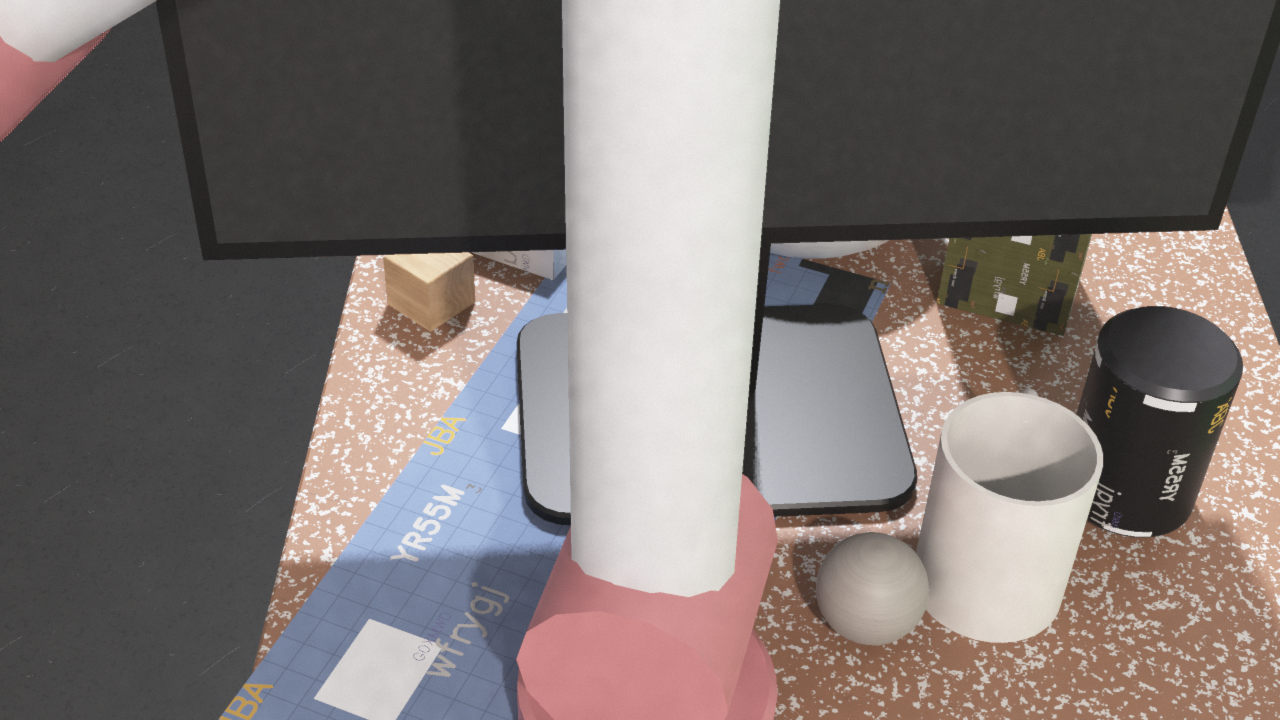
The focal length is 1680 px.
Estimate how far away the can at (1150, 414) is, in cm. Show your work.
Real size: about 12.6 cm
Edge pixels: (1111, 532), (1185, 310)
Apparent size = sqrt((1185 - 1111)^2 + (532 - 310)^2) = 234 px
Depth = focal length * real size / apparent size = 1680 * 12.6 / 234 = 90.5 cm
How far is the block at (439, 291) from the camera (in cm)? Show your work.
Real size: about 5.4 cm
Edge pixels: (386, 293), (474, 291)
Apparent size = sqrt((474 - 386)^2 + (293 - 291)^2) = 88 px
Depth = focal length * real size / apparent size = 1680 * 5.4 / 88 = 103.1 cm
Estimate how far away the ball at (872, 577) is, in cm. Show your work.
Real size: about 5.5 cm
Edge pixels: (872, 532), (872, 644)
Apparent size = 644 - 532 = 112 px
Depth = focal length * real size / apparent size = 1680 * 5.5 / 112 = 82.5 cm
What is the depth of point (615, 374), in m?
0.625
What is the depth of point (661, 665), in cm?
70.5
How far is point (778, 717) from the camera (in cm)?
82.5
